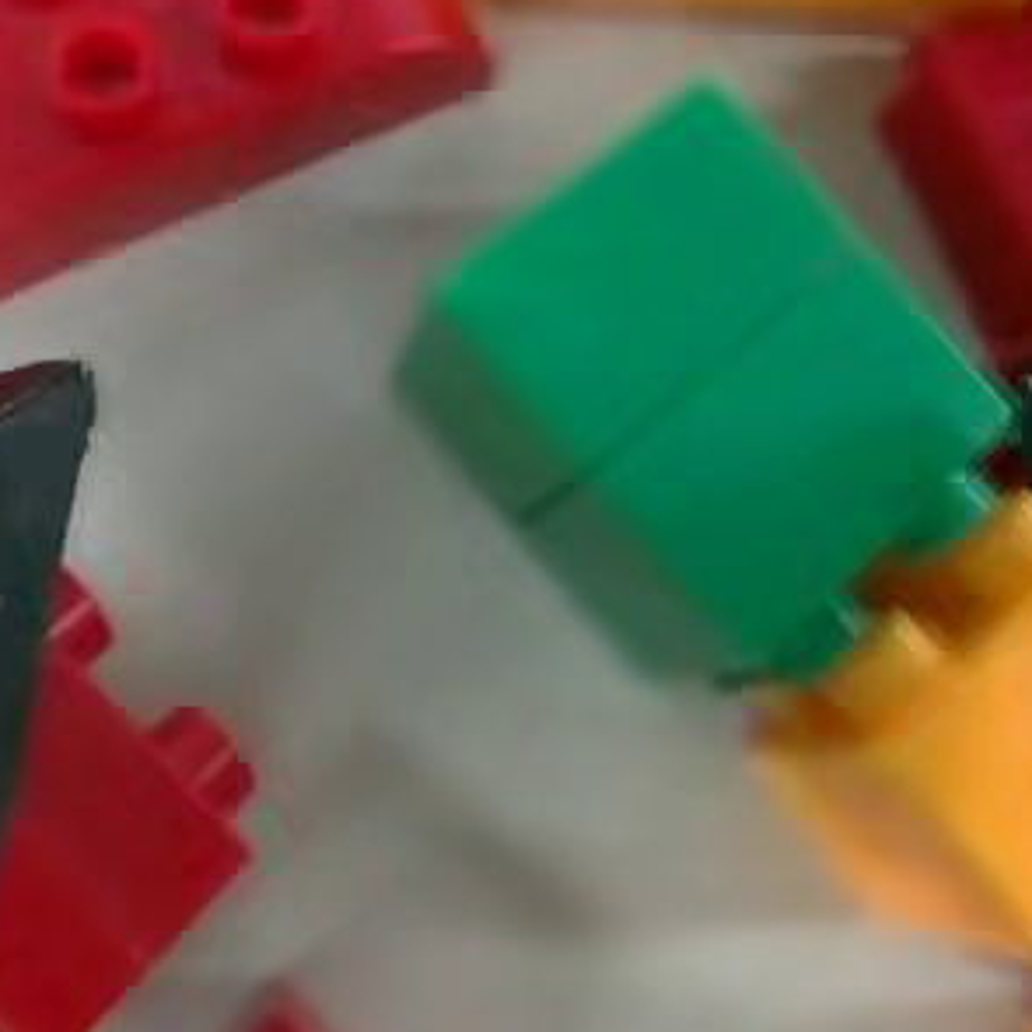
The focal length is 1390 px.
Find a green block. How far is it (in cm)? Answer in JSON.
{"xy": [550, 348], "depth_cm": 10.6}
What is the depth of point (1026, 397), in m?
0.095
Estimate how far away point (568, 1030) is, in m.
0.114
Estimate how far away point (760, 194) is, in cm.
11.0
